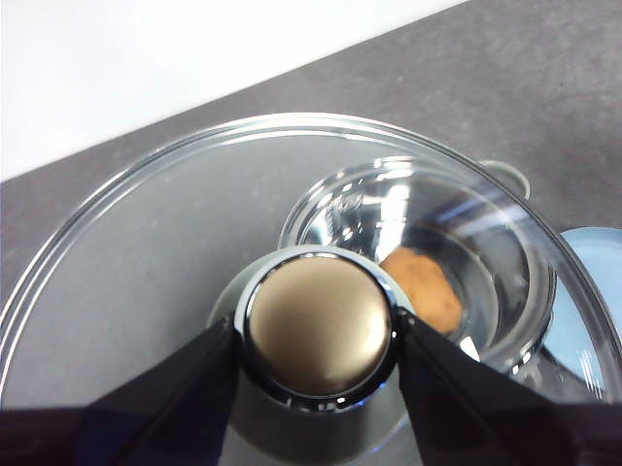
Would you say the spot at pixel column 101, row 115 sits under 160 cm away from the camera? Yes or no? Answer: yes
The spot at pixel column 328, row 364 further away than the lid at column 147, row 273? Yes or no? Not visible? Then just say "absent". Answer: no
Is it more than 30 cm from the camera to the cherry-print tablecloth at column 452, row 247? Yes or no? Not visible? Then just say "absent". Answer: absent
